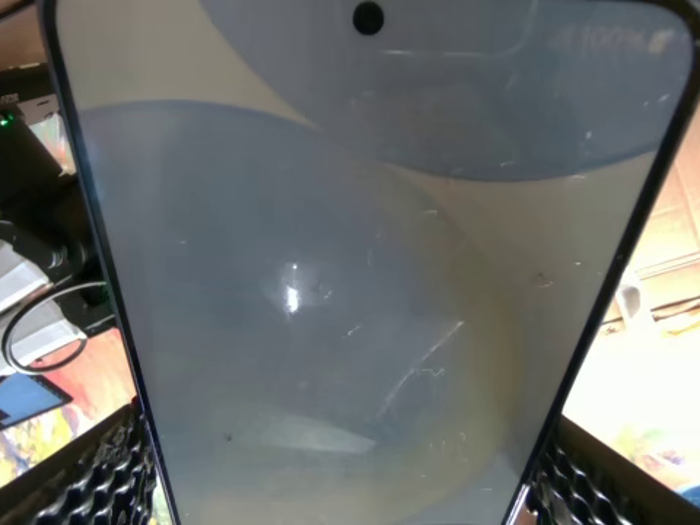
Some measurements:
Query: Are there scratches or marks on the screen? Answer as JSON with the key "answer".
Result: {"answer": "yes"}
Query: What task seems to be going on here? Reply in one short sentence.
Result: A gripper seems to be holding or picking up a phone.
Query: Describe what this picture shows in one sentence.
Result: A dark-edged phone with a scuffed grey-blue screen fills most of the view between black ridged gripper fingers, with cables and a colourful surface behind it.
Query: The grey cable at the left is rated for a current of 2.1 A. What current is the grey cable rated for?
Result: 2.1 A
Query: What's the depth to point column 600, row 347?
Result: Maybe 40.0 inches.
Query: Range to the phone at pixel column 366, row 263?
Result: 2.6 inches from the camera.
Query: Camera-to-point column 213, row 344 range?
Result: I'd say 2.9 inches.
